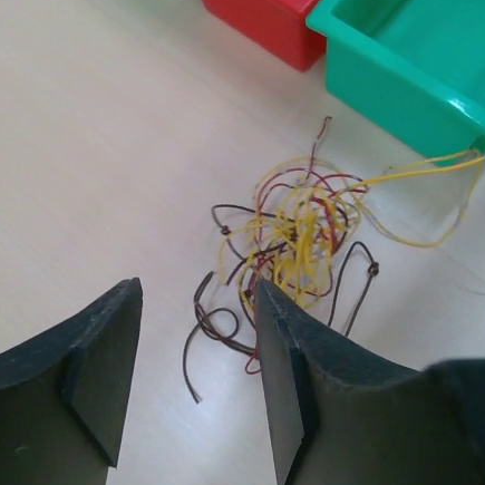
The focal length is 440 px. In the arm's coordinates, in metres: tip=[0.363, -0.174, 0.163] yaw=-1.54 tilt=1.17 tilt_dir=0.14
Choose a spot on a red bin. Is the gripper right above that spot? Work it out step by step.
Red bin: pixel (267, 1)
Going straight down, the gripper lands at: (258, 321)
Error right in the image ~ 0.022 m
Error up in the image ~ 0.183 m
Image right, in the arm's axes = (cos(yaw), sin(yaw)) = (cos(-1.54), sin(-1.54)) = (0.031, -1.000)
Image up, in the arm's axes = (-sin(yaw), cos(yaw)) = (1.000, 0.031)
Move = error right * image right + error up * image up = 0.022 * (0.031, -1.000) + 0.183 * (1.000, 0.031) = (0.184, -0.016) m
Target = tip + move = (0.363, -0.174) + (0.184, -0.016) = (0.547, -0.190) m
Distance to move = sqrt(0.184**2 + (-0.016)**2) = 0.185 m
Lined up (within 0.02 m)? 0.185 >= 0.02, so no
